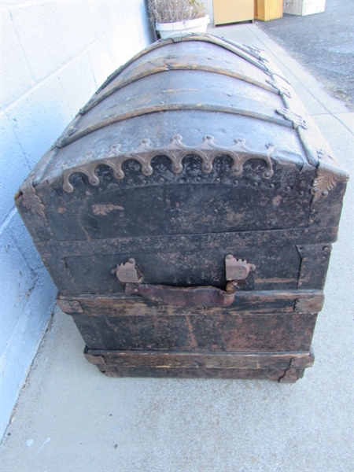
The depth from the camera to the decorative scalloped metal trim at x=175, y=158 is 73.5cm.
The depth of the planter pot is 307.0cm.
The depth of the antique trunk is 79.9cm.
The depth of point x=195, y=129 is 77.8cm.
